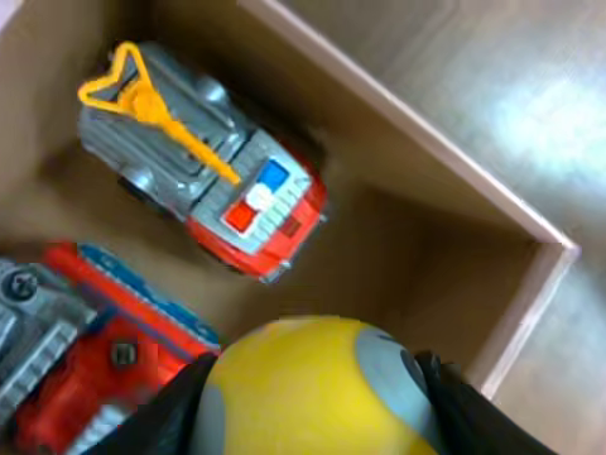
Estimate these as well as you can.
distance between the yellow ladder at (147, 105) and the red-and-grey toy car at (54, 341): 0.089 m
the yellow ladder at (147, 105) depth estimate: 0.133 m
the red-and-grey toy car at (54, 341) depth (from camera): 0.148 m
camera range to the spot at pixel (534, 368): 0.257 m
the spot at pixel (562, 290) camera distance: 0.258 m
